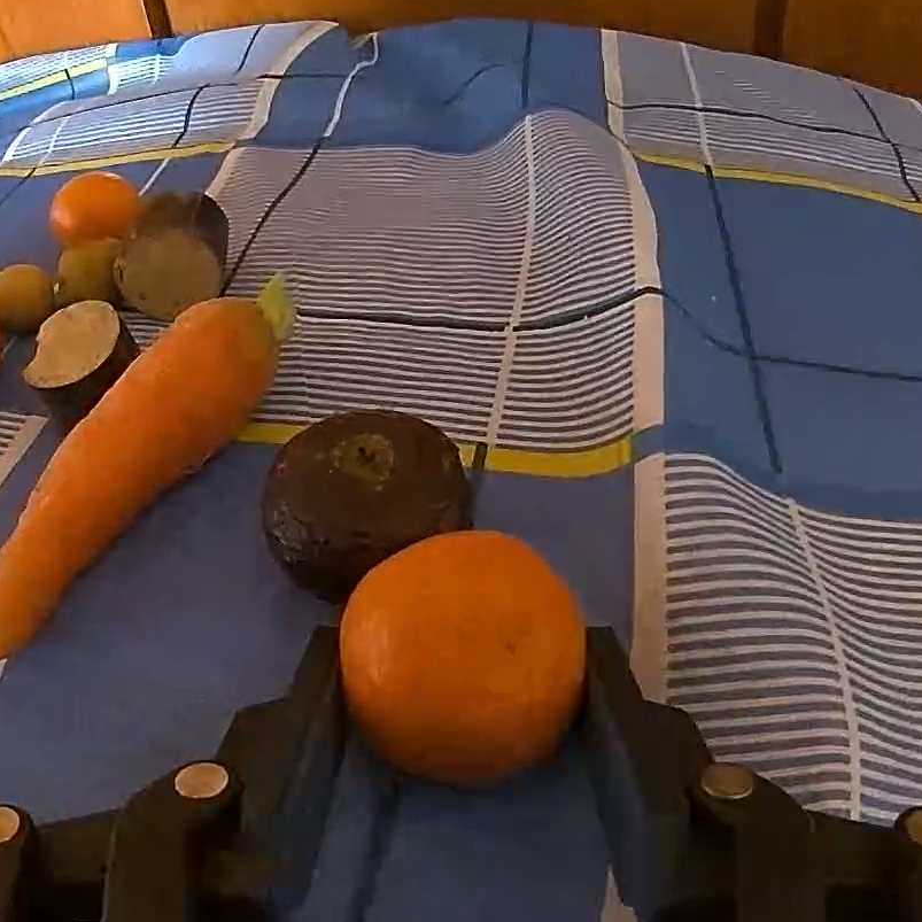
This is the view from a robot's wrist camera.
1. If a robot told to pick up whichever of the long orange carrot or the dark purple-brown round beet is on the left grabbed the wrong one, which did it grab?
the dark purple-brown round beet
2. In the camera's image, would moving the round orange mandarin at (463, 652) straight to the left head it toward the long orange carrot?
yes
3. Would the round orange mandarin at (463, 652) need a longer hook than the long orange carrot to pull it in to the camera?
no
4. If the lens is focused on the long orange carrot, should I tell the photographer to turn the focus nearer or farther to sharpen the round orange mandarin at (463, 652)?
nearer
